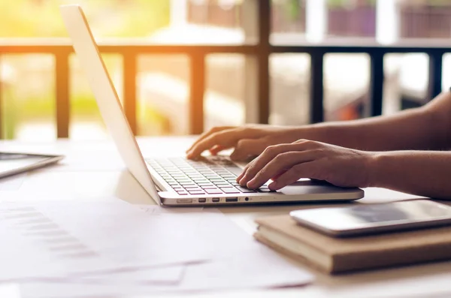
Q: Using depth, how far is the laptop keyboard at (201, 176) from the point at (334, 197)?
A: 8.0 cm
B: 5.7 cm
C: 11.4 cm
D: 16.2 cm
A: D
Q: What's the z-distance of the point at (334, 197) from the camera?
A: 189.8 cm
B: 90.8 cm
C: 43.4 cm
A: B
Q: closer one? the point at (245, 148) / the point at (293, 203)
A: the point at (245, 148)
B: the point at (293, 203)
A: B
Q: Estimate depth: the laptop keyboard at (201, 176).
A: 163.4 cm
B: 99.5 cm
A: B
